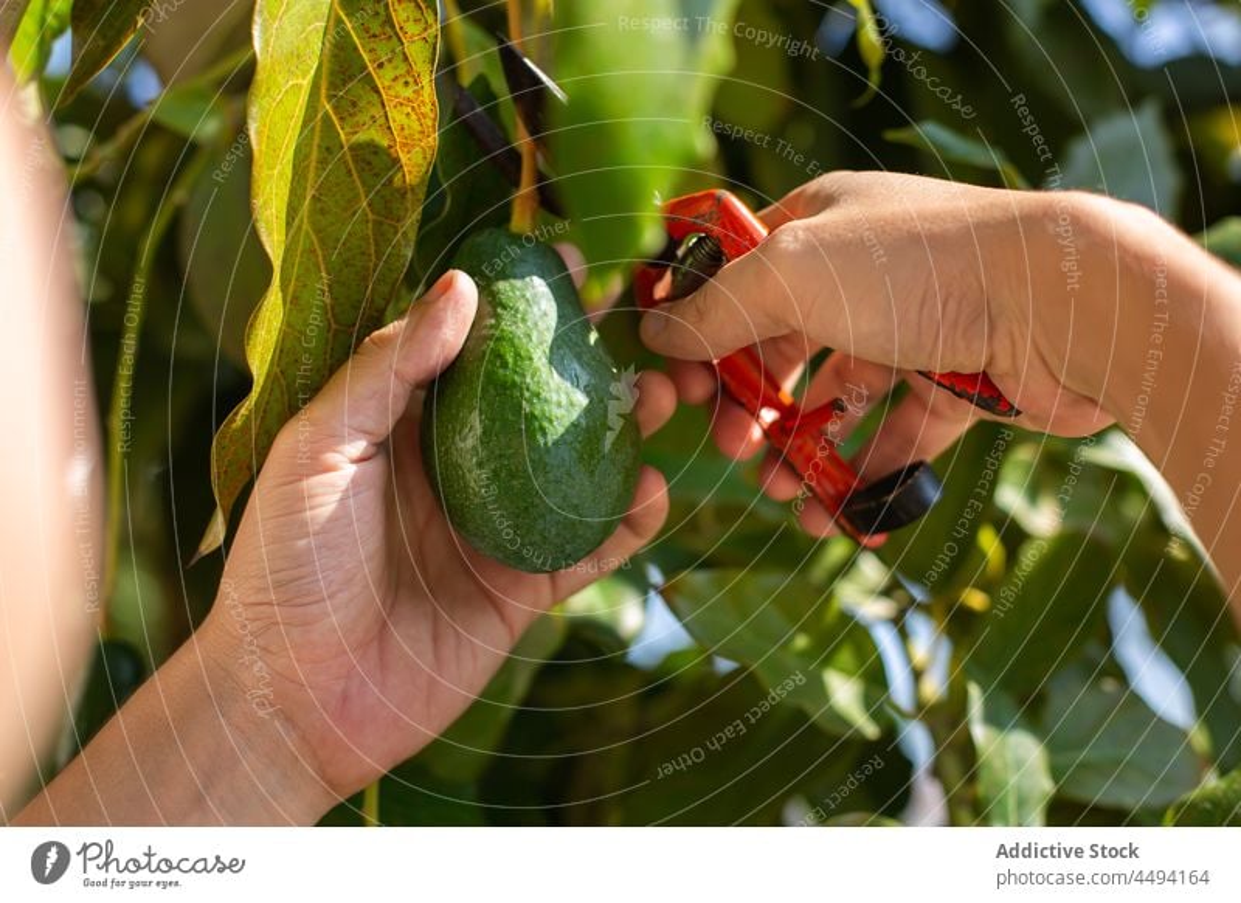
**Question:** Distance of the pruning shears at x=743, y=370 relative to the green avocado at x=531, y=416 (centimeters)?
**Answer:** 9.8 centimeters

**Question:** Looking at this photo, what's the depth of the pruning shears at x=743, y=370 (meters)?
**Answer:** 0.578 meters

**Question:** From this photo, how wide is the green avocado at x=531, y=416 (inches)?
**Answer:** 2.3 inches

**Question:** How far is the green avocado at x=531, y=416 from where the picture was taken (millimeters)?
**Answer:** 503 millimeters

